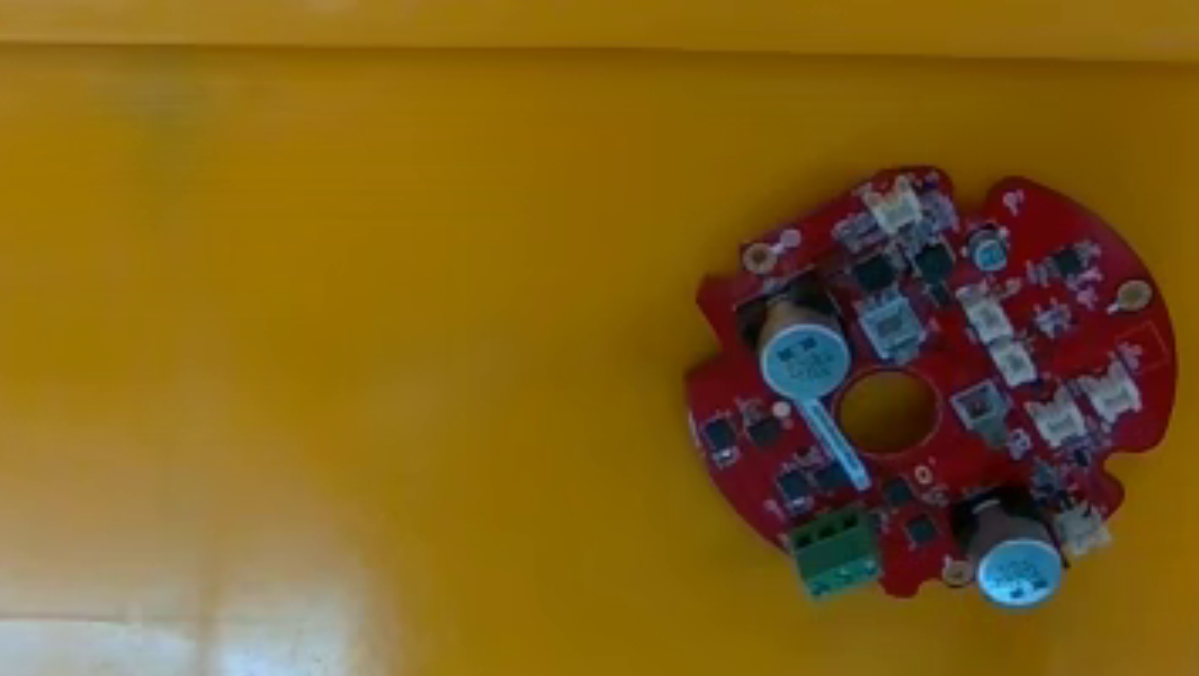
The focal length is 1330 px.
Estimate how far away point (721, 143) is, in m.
0.251
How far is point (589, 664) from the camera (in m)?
0.290
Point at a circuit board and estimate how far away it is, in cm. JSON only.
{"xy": [1031, 346], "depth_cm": 25.0}
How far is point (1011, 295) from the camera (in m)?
0.248
